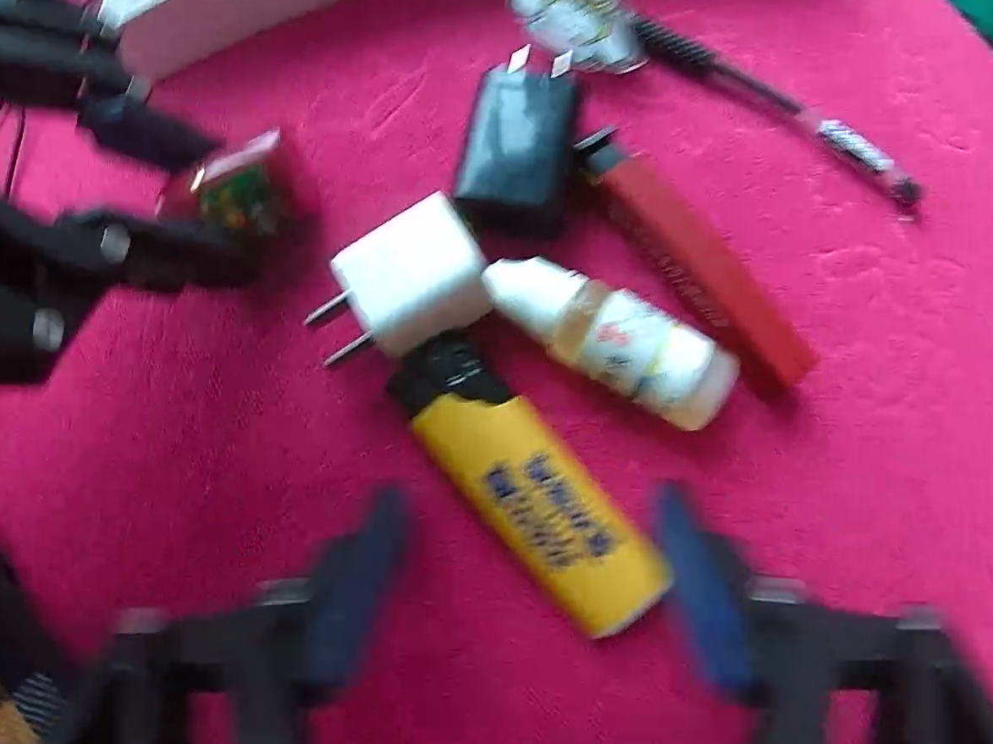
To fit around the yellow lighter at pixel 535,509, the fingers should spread 2.5 cm.
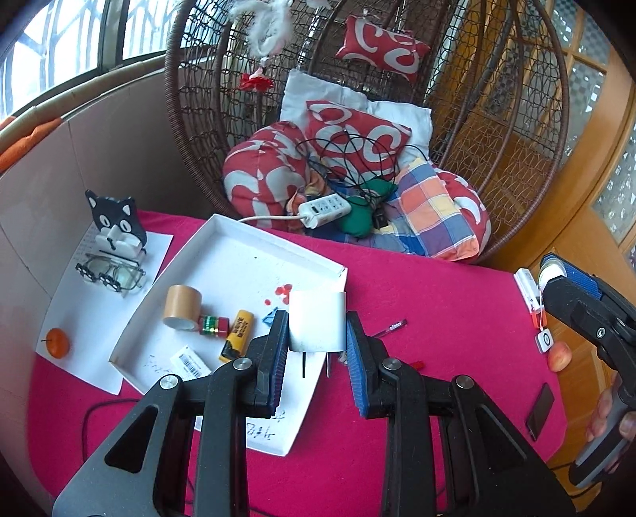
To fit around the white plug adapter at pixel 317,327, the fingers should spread 2.5 cm.
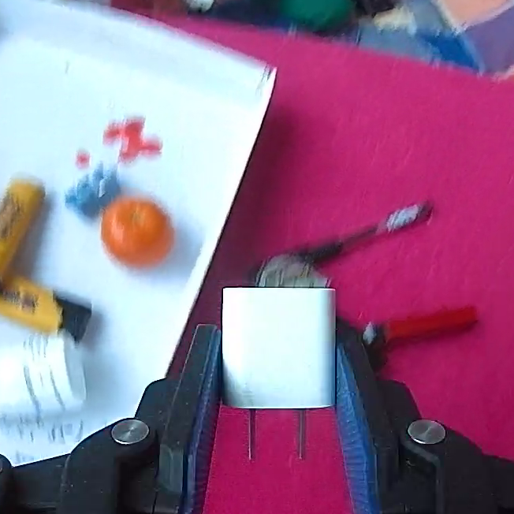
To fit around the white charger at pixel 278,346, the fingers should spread 2.5 cm.
